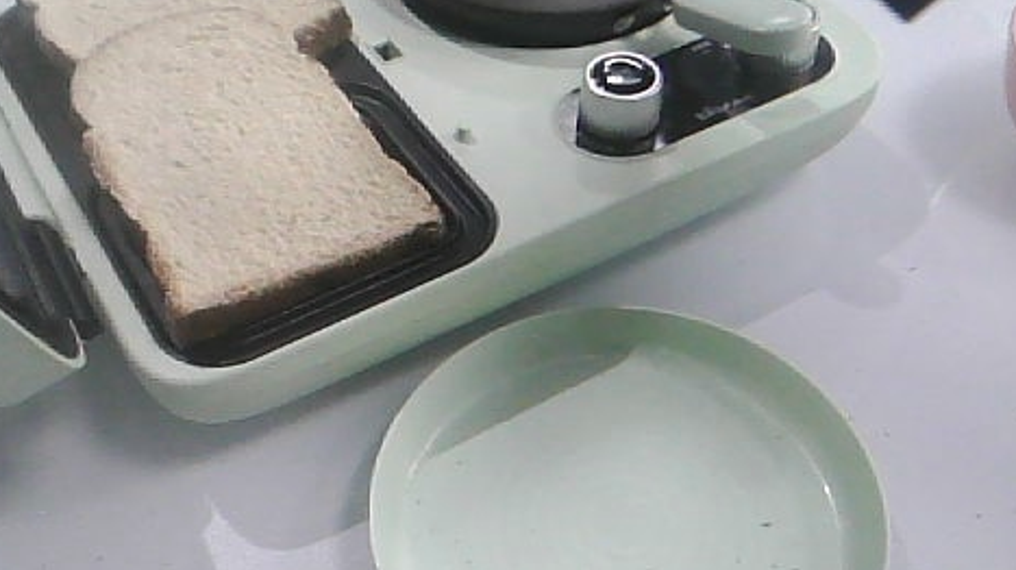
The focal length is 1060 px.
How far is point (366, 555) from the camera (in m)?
0.397
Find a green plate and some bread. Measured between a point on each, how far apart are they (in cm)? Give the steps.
Green plate: at (601, 477), depth ≈ 41.0 cm
Bread: at (262, 194), depth ≈ 39.8 cm
Difference in the image plane ≈ 16.6 cm
Depth difference = 41.0 - 39.8 = 1.2 cm
Total distance = √(difference in the image plane² + depth difference²) = √(16.6² + 1.2²) = 16.6 cm
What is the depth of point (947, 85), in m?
0.556
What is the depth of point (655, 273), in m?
0.479
